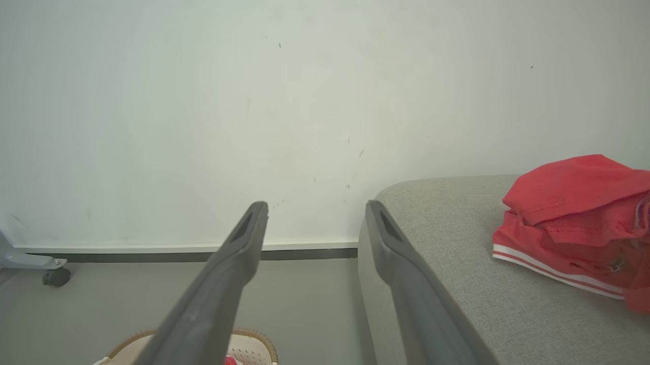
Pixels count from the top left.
The seat at 457,253 vs the striped garment at 574,223, which is nearer the lens?
a. the striped garment
b. the seat
a
Can you tell me which is farther away, the point at 175,200 or the point at 459,110?
a. the point at 459,110
b. the point at 175,200
b
the depth at the point at 514,39?
a. 480 mm
b. 1890 mm
c. 952 mm
d. 242 mm
a
How far back from the lens is the point at 505,262?
a. 274 mm
b. 134 mm
c. 559 mm
a
How far is the point at 221,283 from where the picture was taken?
a. 19 mm
b. 10 mm
c. 70 mm
d. 37 mm
c
Give me the direct distance from the striped garment at 574,223 to the seat at 457,253.
a. 59 mm
b. 120 mm
b
From this vantage point, how far off is the point at 107,81?
a. 298 mm
b. 168 mm
c. 95 mm
d. 528 mm
d
Guess how far the point at 545,147 is from the lens.
a. 282 mm
b. 584 mm
b
